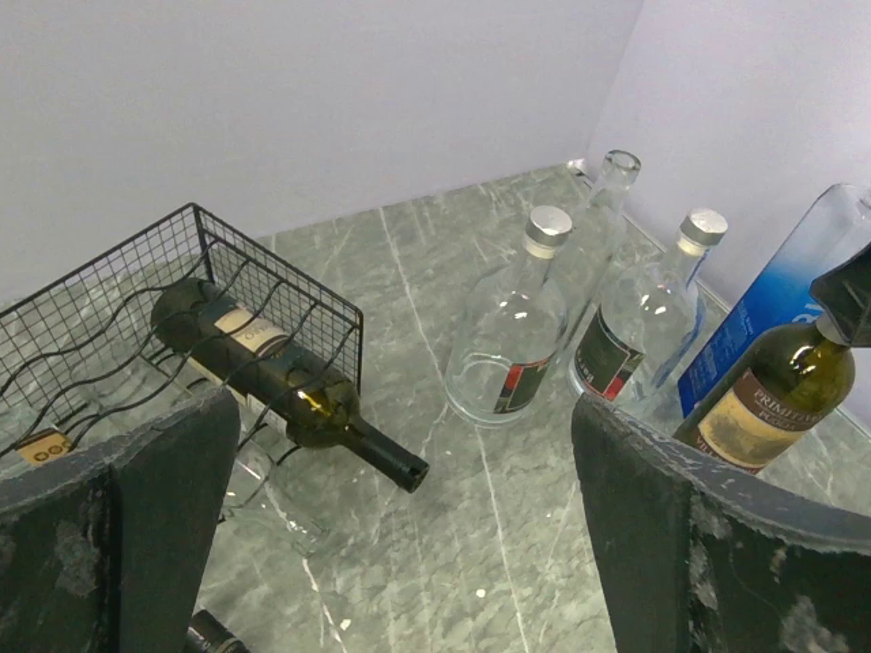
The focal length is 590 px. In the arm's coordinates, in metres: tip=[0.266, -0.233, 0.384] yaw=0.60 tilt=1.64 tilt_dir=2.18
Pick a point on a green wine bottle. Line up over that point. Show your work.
Green wine bottle: at (787, 381)
Spot straight below the gripper: below the image
Error right in the image ≈ 0.303 m
Error up in the image ≈ 0.181 m
Image right, in the arm's axes = (cos(yaw), sin(yaw)) = (cos(0.60), sin(0.60)) = (0.825, 0.565)
Image up, in the arm's axes = (-sin(yaw), cos(yaw)) = (-0.565, 0.825)
Move = error right × image right + error up × image up = 0.303 × (0.825, 0.565) + 0.181 × (-0.565, 0.825) = (0.148, 0.321) m
Target = tip + move = (0.266, -0.233) + (0.148, 0.321) = (0.414, 0.088) m
Length of the move = √(0.148² + 0.321²) = 0.353 m
Lined up before moving (within 0.02 m)? 0.353 ≥ 0.02, so no
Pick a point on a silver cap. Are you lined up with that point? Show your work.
Silver cap: at (702, 225)
Spot straight below the gripper: below the image
Error right in the image ≈ 0.245 m
Error up in the image ≈ 0.293 m
Image right, in the arm's axes = (cos(yaw), sin(yaw)) = (cos(0.60), sin(0.60)) = (0.825, 0.565)
Image up, in the arm's axes = (-sin(yaw), cos(yaw)) = (-0.565, 0.825)
Move = error right × image right + error up × image up = 0.245 × (0.825, 0.565) + 0.293 × (-0.565, 0.825) = (0.037, 0.380) m
Target = tip + move = (0.266, -0.233) + (0.037, 0.380) = (0.303, 0.147) m
Length of the move = √(0.037² + 0.380²) = 0.382 m
Lined up (within 0.02 m)? 0.382 ≥ 0.02, so no
